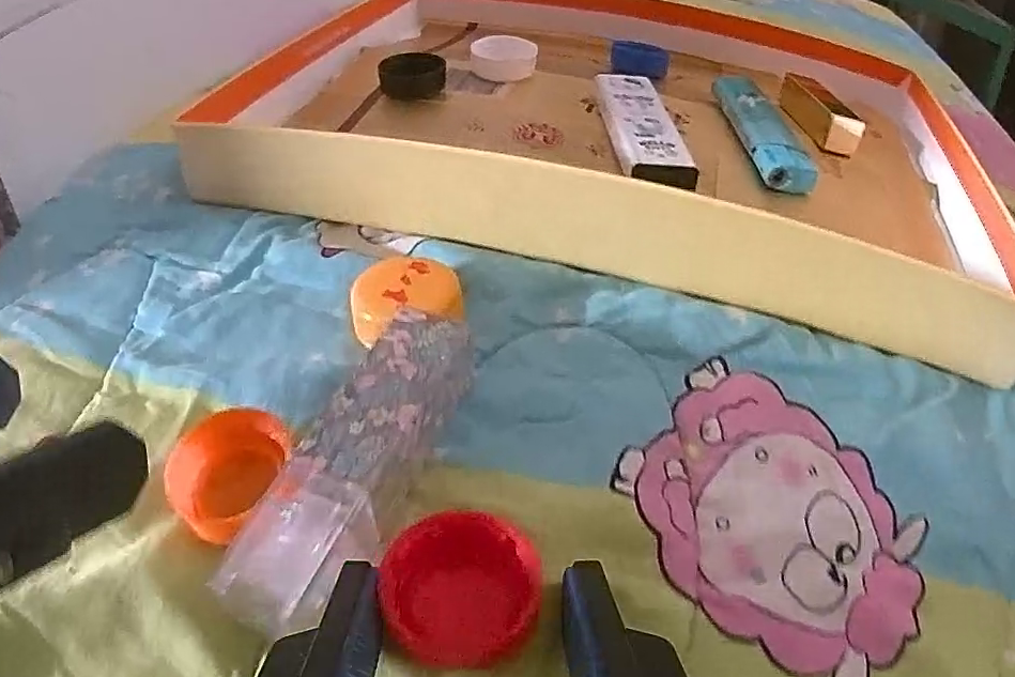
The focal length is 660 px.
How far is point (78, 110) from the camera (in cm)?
24.5
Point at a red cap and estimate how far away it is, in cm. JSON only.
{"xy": [457, 585], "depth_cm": 12.4}
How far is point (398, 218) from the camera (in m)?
0.201
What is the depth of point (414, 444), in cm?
13.5
